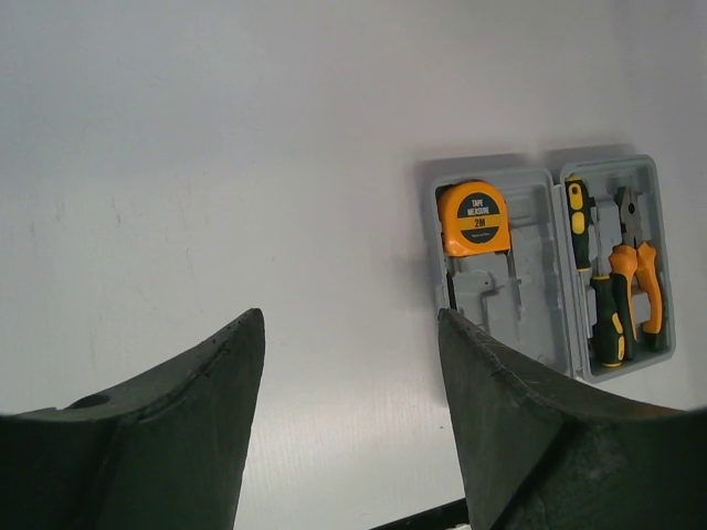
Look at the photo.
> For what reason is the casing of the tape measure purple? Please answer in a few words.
It is orange, not purple.
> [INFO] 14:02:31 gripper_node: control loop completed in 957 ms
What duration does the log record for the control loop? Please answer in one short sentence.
The log records a duration of 957 ms.
> Please say distance from gripper finger tip until the case near x=530, y=299. I need it in centimeters. Round it. Just the number.
27
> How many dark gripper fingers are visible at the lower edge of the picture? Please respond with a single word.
Two
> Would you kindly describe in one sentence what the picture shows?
The picture shows an open grey case containing hand tools on a pale surface, with parts of a dark gripper in the foreground.
> the pliers near x=641, y=277 less than 70cm from the end effector fingertips
yes
